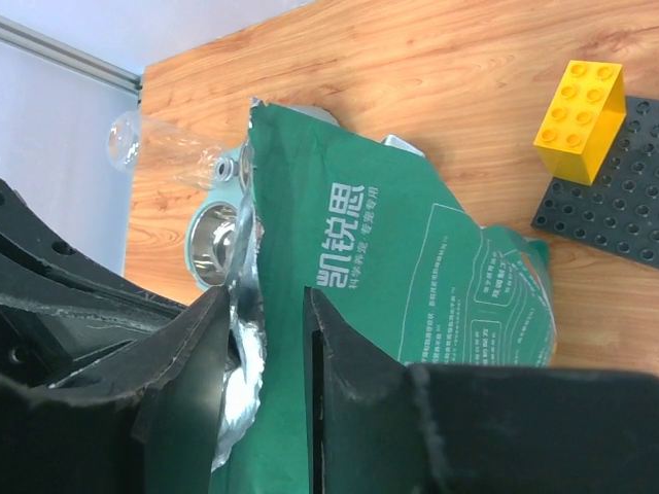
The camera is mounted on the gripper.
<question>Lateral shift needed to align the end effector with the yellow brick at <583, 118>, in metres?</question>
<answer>Right 0.217 metres.</answer>
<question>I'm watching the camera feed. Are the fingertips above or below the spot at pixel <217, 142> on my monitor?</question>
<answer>Below.</answer>
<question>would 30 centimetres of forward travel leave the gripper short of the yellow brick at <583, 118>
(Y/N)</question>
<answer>N.</answer>
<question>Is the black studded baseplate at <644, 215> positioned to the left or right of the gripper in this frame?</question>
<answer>Right.</answer>
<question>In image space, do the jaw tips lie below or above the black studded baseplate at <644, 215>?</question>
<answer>Below.</answer>
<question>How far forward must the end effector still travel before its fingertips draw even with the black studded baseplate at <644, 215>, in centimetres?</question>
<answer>16.2 centimetres.</answer>
